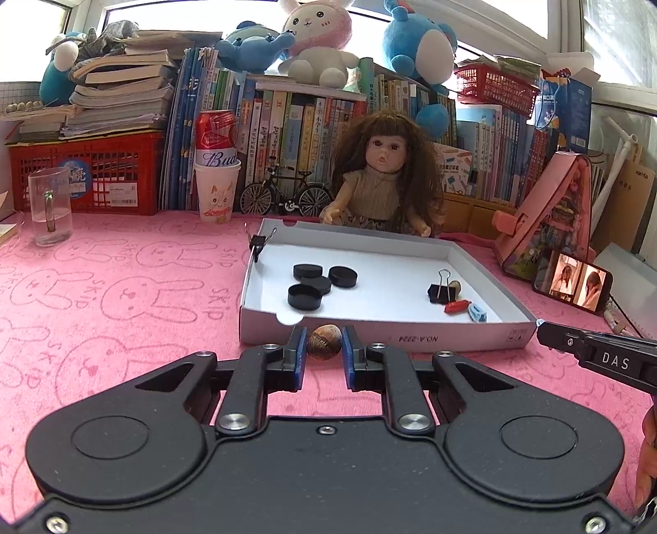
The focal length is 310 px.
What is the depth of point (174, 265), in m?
0.34
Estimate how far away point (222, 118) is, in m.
0.41
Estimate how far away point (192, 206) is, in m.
0.52
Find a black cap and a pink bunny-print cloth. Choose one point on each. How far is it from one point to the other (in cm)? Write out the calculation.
Black cap: pixel (343, 277), depth ≈ 35.2 cm
Pink bunny-print cloth: pixel (131, 295), depth ≈ 26.4 cm
Gap in the image plane ≈ 21.8 cm
Depth gap = 35.2 - 26.4 = 8.8 cm
Total distance = √(gap in the image plane² + depth gap²) = √(21.8² + 8.8²) = 23.5 cm
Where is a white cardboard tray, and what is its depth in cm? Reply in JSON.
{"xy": [389, 308], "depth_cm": 32.7}
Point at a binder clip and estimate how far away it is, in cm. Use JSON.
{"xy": [256, 242], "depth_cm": 34.3}
